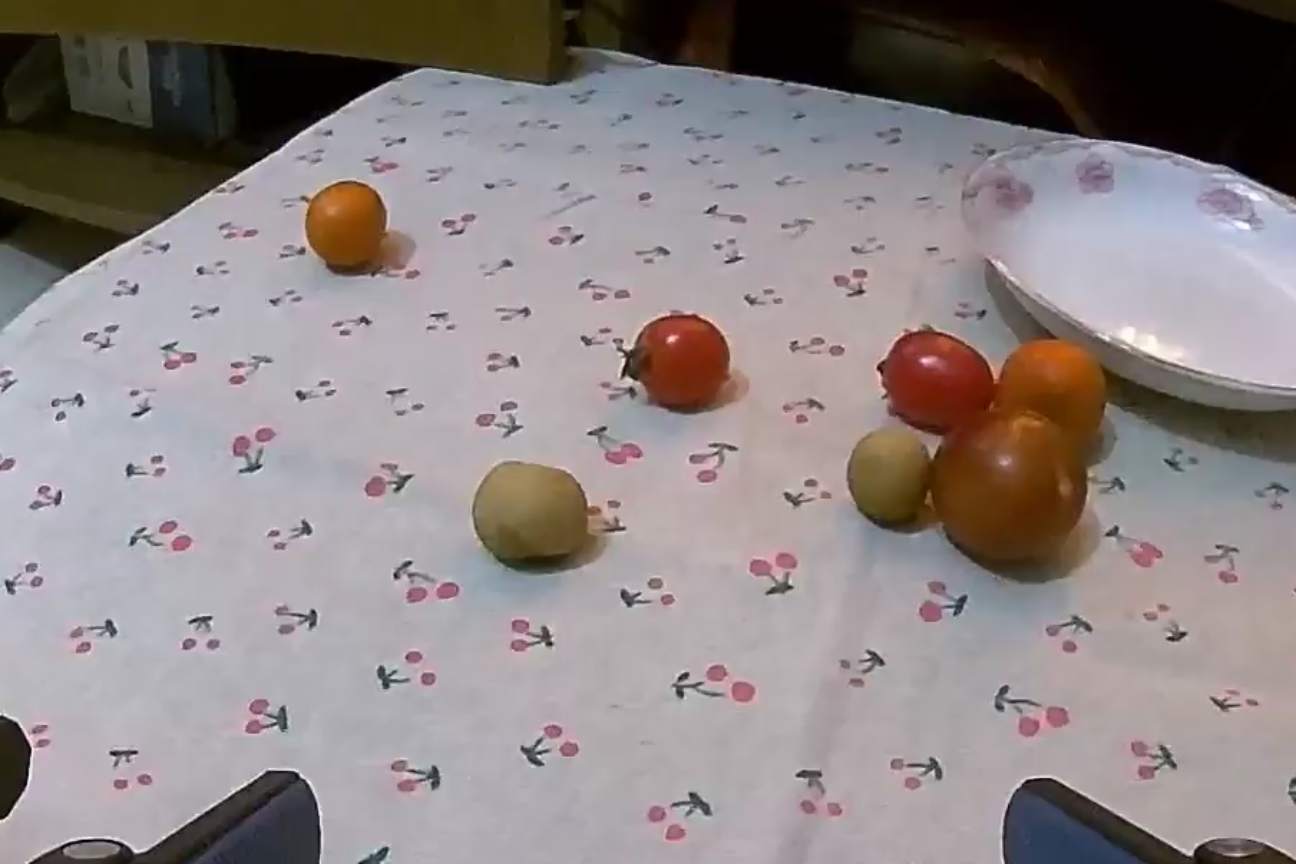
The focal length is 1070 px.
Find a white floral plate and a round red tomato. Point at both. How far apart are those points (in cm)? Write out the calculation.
White floral plate: at (1212, 291), depth ≈ 38.7 cm
Round red tomato: at (678, 356), depth ≈ 31.8 cm
Gap in the image plane ≈ 22.2 cm
Depth gap = 38.7 - 31.8 = 6.9 cm
Straight-line distance = √(gap in the image plane² + depth gap²) = √(22.2² + 6.9²) = 23.2 cm
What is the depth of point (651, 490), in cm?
30.1
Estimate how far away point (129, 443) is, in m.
0.300
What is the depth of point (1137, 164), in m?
0.421
